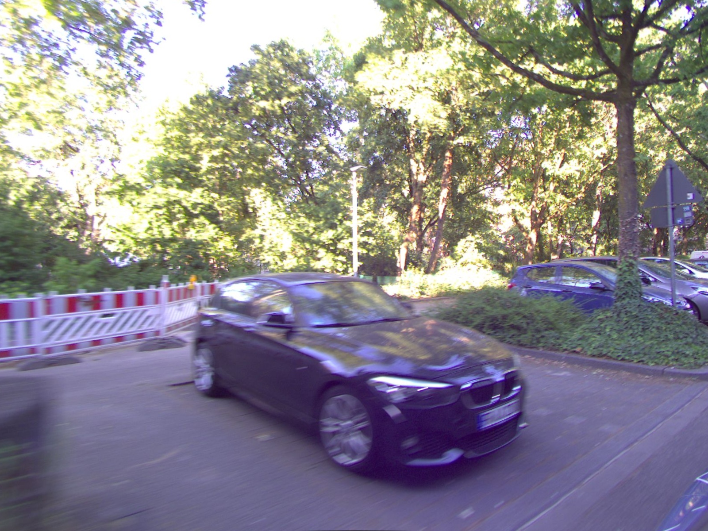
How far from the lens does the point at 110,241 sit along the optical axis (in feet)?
52.0

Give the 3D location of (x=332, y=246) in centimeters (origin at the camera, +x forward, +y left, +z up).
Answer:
(1533, 73, 65)

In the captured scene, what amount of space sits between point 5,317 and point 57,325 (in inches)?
143

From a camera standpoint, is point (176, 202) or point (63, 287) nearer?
point (63, 287)

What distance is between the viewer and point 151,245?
44.2 ft

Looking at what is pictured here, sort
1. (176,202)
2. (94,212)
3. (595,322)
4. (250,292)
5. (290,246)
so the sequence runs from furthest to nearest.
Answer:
(94,212) → (290,246) → (176,202) → (595,322) → (250,292)

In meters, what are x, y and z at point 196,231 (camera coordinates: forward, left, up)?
(13.82, 4.96, 1.03)

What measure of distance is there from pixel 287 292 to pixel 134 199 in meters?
11.6

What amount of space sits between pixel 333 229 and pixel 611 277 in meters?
8.76

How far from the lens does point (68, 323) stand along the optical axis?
1014 cm

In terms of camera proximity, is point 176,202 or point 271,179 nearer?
point 176,202

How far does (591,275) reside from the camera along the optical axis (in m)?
10.2

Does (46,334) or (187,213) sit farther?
(187,213)

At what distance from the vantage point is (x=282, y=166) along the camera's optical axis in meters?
16.9

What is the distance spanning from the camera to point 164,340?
27.5 feet

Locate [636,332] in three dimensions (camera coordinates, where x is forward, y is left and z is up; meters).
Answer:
(6.56, -4.24, -0.97)

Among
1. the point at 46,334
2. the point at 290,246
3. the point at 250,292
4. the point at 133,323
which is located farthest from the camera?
the point at 290,246

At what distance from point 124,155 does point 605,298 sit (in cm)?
3005

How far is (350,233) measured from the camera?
52.4ft

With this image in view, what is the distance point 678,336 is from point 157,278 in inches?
442

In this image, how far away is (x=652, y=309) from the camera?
6598mm

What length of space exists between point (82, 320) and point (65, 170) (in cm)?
3123

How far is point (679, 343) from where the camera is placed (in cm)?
615
